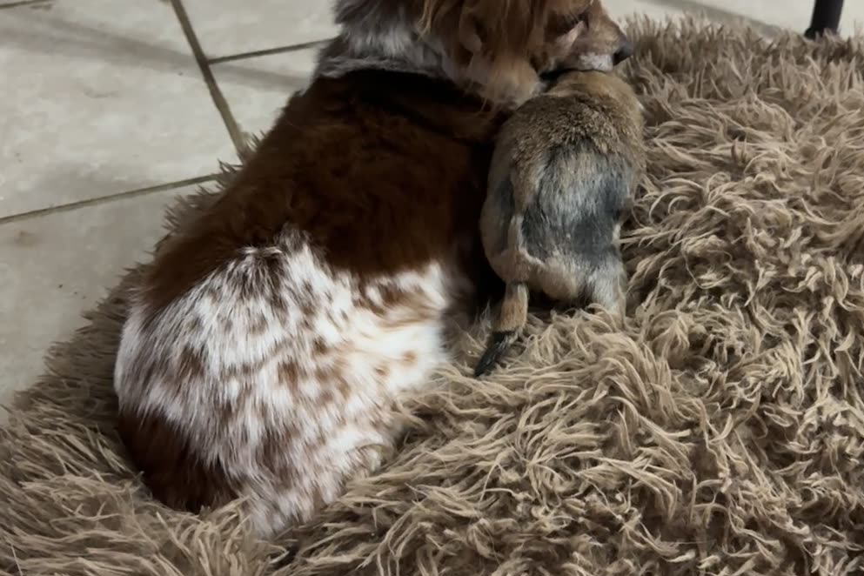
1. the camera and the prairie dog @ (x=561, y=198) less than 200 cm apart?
yes
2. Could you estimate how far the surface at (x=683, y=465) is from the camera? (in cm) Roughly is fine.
about 94 cm
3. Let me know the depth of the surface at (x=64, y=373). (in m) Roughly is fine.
about 1.06 m
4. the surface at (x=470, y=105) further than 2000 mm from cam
no
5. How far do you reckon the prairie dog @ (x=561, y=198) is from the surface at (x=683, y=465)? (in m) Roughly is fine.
about 0.21 m
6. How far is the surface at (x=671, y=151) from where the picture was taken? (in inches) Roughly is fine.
about 43 in
